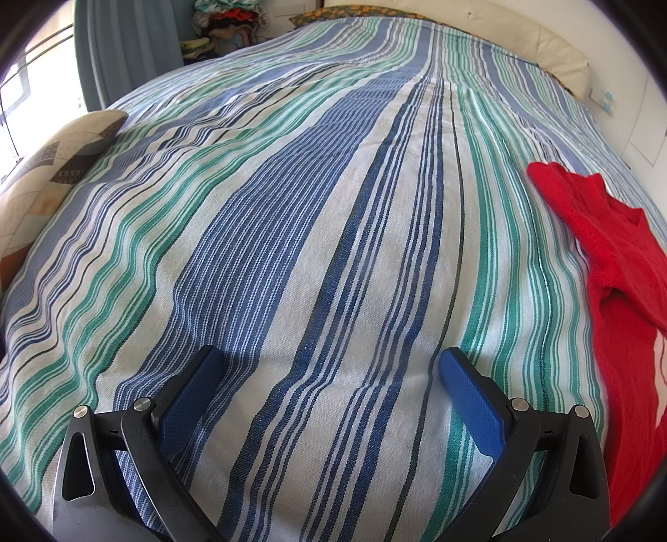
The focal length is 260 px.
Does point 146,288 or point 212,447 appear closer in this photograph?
point 212,447

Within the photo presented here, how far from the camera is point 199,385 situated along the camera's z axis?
7.3 cm

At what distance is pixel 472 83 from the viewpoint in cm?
51.6

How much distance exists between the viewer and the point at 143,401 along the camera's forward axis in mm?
57

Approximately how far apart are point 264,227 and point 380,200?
62mm

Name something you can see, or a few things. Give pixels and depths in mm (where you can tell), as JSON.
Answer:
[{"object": "headboard", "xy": [542, 46]}, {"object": "red garment", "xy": [617, 267]}, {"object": "patterned cushion", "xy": [50, 175]}, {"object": "striped bedspread", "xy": [317, 258], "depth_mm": 110}]

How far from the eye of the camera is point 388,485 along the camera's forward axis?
0.061 meters

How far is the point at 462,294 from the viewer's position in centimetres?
10.0

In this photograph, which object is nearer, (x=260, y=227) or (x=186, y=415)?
(x=186, y=415)

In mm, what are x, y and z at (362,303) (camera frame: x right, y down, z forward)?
(13, 12, 98)

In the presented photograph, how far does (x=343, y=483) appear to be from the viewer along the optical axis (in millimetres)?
63

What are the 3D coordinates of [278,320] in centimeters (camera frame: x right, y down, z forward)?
(-2.0, 1.8, 9.4)

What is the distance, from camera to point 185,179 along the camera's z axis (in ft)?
0.479

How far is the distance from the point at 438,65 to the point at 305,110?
30.95 inches

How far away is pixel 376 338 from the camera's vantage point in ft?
0.297

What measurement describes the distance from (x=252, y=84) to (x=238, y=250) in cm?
33.9

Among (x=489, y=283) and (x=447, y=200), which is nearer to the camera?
(x=489, y=283)

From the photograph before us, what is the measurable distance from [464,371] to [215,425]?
8.8cm
